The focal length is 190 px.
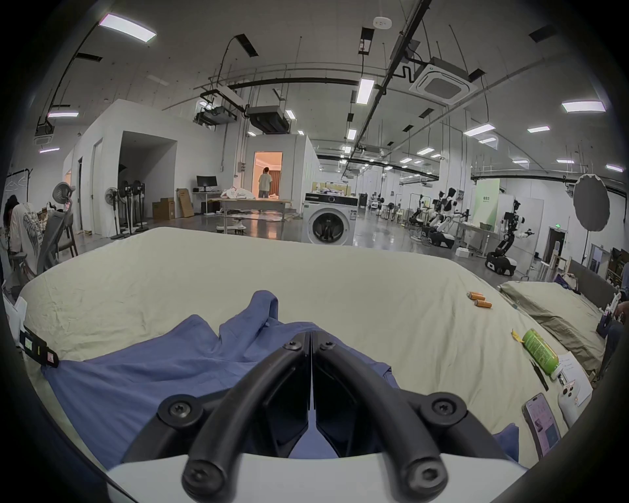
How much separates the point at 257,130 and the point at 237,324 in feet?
26.538

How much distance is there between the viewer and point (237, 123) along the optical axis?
5353 mm

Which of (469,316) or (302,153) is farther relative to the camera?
(302,153)

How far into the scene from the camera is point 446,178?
537.7 centimetres

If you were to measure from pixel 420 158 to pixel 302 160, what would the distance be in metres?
5.223

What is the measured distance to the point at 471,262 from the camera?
308.6cm

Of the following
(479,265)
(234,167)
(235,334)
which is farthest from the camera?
(234,167)

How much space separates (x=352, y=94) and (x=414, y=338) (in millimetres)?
8399

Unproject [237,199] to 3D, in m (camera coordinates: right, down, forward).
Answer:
(-0.884, -0.599, 1.958)

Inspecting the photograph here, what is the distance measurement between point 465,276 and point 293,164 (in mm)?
6814

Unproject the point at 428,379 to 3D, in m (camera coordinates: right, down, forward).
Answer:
(0.196, 0.221, 0.233)

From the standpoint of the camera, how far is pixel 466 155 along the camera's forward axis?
15.776 ft

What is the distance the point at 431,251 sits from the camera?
3.602 metres

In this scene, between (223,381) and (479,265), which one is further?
(479,265)

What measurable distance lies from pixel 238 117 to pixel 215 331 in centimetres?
752.8

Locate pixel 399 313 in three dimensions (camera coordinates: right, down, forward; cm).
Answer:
(21.6, 15.7, 42.9)

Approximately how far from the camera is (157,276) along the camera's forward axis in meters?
0.454

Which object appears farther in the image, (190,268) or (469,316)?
(190,268)

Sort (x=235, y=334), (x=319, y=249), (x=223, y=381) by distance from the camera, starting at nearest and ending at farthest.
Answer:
(x=223, y=381)
(x=235, y=334)
(x=319, y=249)

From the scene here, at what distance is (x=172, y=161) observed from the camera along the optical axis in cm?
396.8

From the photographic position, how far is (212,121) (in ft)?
15.961

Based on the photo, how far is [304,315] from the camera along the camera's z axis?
0.406 m

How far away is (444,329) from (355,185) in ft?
26.071
